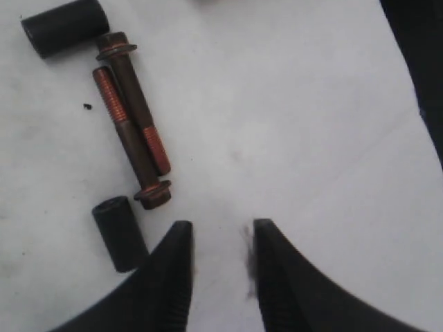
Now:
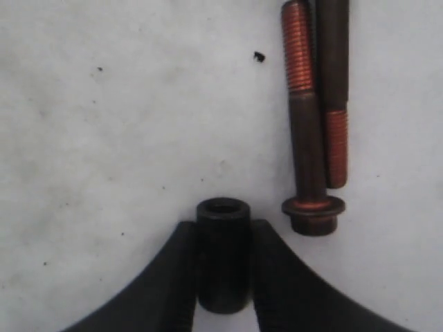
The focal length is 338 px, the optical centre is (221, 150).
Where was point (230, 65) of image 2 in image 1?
[69, 116]
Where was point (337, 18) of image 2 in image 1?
[127, 74]
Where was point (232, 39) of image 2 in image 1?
[65, 99]
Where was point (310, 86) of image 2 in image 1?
[125, 116]
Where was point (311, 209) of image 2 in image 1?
[151, 191]
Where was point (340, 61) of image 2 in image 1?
[139, 98]
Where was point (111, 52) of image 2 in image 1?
out of view
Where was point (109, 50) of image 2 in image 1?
out of view
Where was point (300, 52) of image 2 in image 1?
[112, 98]
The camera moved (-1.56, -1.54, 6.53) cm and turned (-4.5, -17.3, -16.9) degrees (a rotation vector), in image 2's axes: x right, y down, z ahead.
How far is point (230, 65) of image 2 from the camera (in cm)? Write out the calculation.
Same point in image 1: (69, 116)
Lens distortion: small
Without the rotation = (69, 116) rotated by (4.5, 17.3, 16.9) degrees = (196, 67)
Disparity in x = 196 - 230 = -34 px
Pixels from centre = 196 - 221 = -25 px
Depth = (focal length * move right - pixels from centre * move ahead) / disparity = (338 * (-1.56) - (-25) * 6.53) / (-34) = (-527.28 - (-163.25)) / (-34) = -364.03 / (-34) = 10.7 cm
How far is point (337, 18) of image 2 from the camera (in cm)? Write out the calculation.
Same point in image 1: (127, 74)
Lens distortion: small
Without the rotation = (127, 74) rotated by (4.5, 17.3, 16.9) degrees = (259, 39)
Disparity in x = 259 - 337 = -78 px
Pixels from centre = 259 - 221 = 38 px
Depth = (focal length * move right - pixels from centre * move ahead) / disparity = (338 * (-1.56) - 38 * 6.53) / (-78) = (-527.28 - 248.14) / (-78) = -775.42 / (-78) = 9.9 cm
